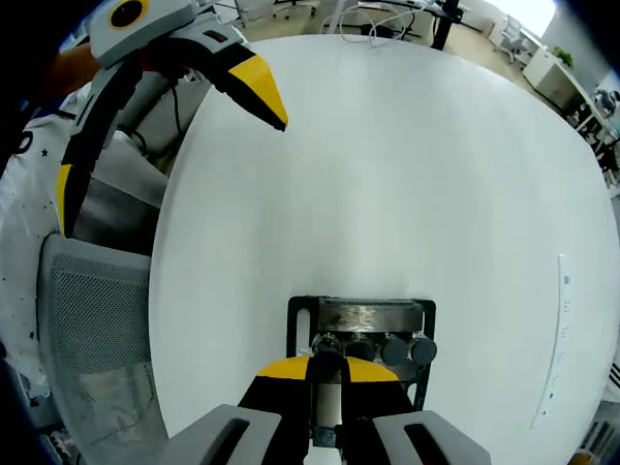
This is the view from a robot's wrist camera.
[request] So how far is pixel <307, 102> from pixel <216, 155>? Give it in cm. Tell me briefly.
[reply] Around 13.6 centimetres.
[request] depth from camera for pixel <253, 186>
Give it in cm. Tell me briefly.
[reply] I'd say 23.0 centimetres.
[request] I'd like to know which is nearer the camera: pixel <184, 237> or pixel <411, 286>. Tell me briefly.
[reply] It's pixel <411, 286>.
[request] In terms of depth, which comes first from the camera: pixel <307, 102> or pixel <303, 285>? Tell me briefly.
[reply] It looks like pixel <303, 285> is nearer.
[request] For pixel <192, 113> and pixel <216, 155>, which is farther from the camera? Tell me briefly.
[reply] Pixel <192, 113> is more distant.
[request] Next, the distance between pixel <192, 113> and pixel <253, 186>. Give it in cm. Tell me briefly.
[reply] Just about 84.5 centimetres.
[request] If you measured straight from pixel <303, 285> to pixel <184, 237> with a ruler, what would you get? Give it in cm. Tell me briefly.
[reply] Roughly 14.9 centimetres.
